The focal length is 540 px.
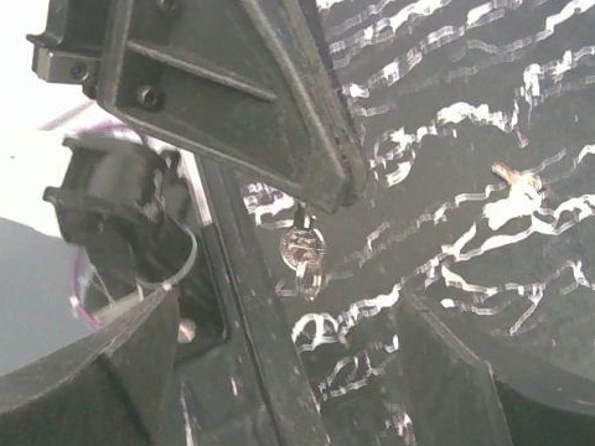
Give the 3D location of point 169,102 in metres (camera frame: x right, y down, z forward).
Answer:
(-0.041, -0.038, 0.171)

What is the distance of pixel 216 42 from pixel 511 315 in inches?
11.43

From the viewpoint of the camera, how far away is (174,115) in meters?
0.172

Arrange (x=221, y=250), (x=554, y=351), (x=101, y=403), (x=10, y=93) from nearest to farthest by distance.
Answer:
(x=101, y=403), (x=554, y=351), (x=221, y=250), (x=10, y=93)

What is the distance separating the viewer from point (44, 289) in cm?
55.0

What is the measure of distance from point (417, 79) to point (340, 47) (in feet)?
0.348

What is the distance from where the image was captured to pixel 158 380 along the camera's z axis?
0.127m

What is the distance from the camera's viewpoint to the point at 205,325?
451 millimetres

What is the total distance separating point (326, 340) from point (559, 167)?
0.220 m

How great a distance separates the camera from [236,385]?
16.38 inches

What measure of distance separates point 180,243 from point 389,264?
0.585ft

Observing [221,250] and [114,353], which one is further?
[221,250]

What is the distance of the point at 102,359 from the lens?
94 millimetres

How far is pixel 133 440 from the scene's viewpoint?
10.9 centimetres

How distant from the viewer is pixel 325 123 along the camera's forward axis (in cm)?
14.7

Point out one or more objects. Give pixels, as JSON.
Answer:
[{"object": "key", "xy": [304, 257]}]

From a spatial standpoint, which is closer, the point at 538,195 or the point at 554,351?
the point at 554,351

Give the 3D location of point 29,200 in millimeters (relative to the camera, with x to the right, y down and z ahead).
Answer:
(-188, -16, 374)
